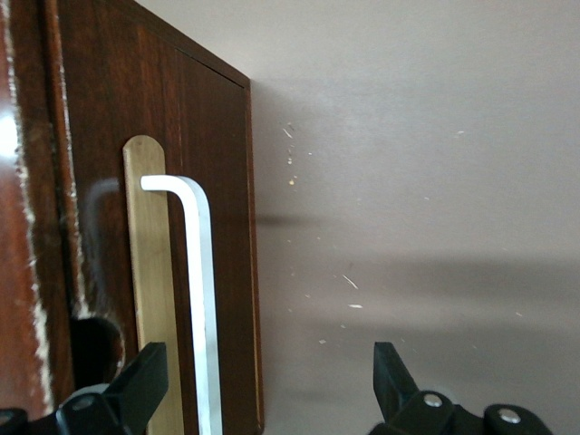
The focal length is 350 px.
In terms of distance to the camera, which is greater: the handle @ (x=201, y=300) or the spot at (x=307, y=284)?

the spot at (x=307, y=284)

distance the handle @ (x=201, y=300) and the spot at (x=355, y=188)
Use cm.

17.3 centimetres

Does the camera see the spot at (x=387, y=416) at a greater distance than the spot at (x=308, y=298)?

no

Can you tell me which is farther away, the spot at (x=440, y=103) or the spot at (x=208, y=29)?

the spot at (x=208, y=29)

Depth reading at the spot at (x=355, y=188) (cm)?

30.1 centimetres

